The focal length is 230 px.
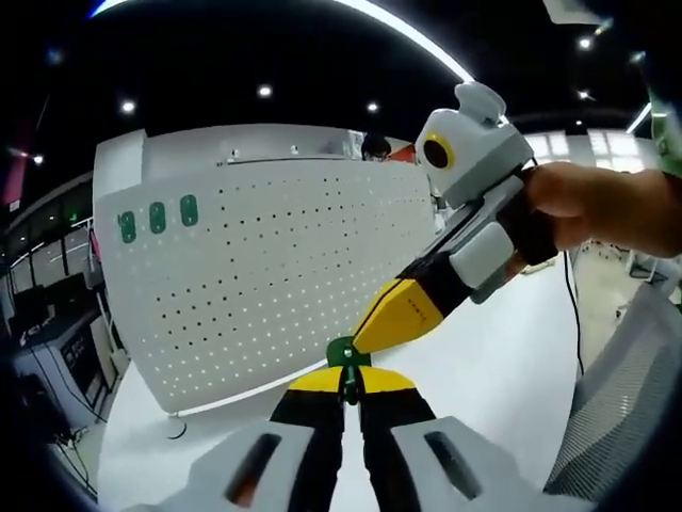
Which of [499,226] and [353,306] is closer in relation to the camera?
[499,226]

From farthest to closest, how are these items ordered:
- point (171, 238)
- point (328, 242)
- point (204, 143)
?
point (204, 143)
point (328, 242)
point (171, 238)

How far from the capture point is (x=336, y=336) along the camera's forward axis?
1.352ft

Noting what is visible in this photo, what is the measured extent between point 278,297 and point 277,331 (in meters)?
0.06

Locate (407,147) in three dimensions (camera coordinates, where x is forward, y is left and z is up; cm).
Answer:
(428.6, -130.3, 242.8)

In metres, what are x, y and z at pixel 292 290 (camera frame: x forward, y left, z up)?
(0.357, 0.088, -0.048)

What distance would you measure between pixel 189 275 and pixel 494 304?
2.136 ft

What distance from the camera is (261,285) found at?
0.33 meters

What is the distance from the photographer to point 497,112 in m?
0.10

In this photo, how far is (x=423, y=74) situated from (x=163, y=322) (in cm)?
369.8

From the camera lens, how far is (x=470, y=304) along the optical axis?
522mm

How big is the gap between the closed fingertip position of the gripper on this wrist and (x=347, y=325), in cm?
31.2

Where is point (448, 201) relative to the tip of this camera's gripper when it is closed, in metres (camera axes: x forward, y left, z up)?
(0.039, -0.084, 0.098)

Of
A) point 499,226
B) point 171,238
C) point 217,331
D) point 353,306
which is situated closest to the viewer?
point 499,226

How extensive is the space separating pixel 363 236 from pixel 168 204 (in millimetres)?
347

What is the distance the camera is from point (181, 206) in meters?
0.25

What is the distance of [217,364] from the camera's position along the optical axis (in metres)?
0.28

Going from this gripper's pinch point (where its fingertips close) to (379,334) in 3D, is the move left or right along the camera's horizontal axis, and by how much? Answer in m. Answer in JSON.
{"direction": "right", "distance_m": 0.019}

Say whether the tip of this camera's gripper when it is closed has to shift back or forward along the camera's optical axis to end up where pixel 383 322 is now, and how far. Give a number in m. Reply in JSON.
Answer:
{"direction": "back", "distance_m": 0.017}

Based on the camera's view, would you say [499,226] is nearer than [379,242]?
Yes

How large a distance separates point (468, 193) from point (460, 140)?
40mm

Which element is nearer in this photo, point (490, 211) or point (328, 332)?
point (490, 211)

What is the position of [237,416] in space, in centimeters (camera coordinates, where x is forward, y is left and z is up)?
(26.0, 17.2, -24.4)

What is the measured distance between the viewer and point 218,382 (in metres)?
0.28

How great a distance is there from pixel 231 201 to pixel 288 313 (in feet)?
0.65

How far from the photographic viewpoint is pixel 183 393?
0.805 feet

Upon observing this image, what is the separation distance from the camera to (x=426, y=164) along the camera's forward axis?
14.9cm
